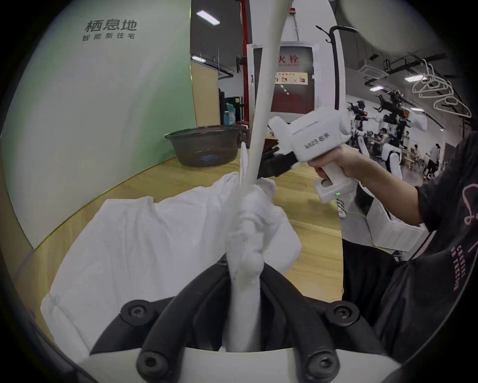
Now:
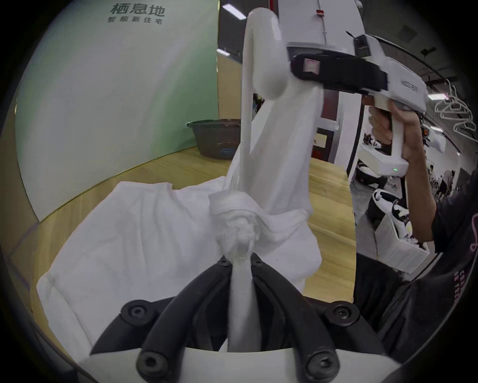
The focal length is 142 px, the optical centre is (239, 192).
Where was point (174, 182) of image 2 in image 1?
[155, 195]
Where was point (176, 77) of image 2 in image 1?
[151, 90]
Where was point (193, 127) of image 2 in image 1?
[171, 138]
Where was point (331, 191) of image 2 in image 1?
[313, 185]
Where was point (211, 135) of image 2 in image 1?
[189, 144]
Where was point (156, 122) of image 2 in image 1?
[134, 137]
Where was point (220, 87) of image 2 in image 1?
[195, 95]
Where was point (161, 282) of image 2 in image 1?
[149, 293]
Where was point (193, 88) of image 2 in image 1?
[168, 99]
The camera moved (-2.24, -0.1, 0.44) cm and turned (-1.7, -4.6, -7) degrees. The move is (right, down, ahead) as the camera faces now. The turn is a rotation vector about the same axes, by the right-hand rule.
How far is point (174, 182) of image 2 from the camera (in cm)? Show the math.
In image 1: (155, 195)
Lens distortion: too large to triangulate
Estimated depth ≈ 40.5 cm
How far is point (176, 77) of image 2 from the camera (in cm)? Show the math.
In image 1: (151, 90)
Lens distortion: too large to triangulate
Estimated depth ≈ 51.2 cm
